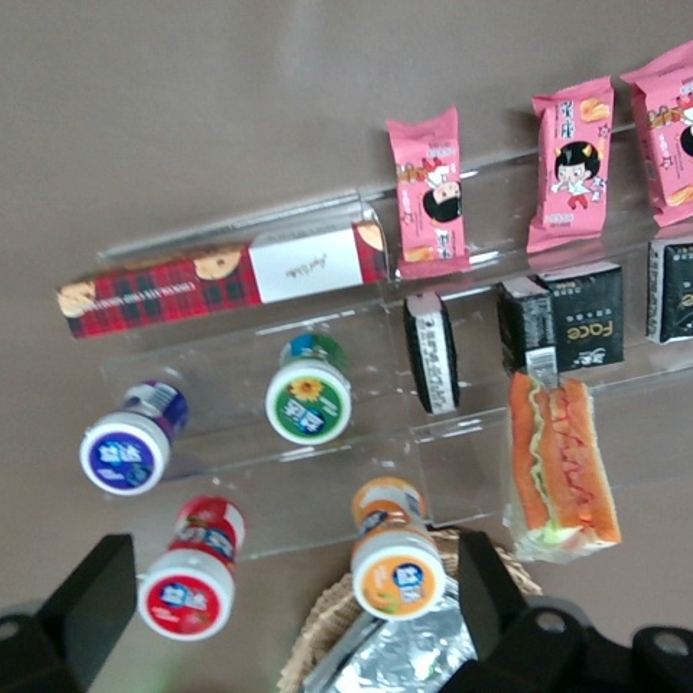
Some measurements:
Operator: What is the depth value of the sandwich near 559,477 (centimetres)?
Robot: 31.0
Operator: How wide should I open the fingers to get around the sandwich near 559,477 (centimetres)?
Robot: 4.9
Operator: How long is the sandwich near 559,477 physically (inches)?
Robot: 3.9
